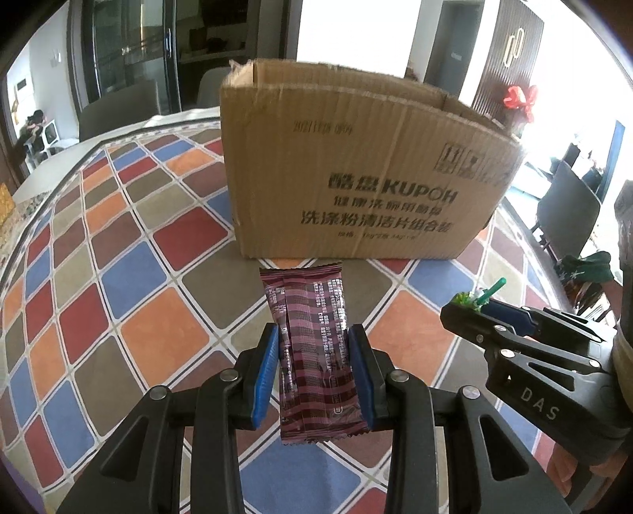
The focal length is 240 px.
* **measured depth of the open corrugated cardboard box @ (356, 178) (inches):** 6
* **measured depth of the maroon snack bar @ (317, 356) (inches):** 4
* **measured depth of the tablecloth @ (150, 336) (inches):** 6
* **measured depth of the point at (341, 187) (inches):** 6
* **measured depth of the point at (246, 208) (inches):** 6
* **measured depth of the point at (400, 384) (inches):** 3
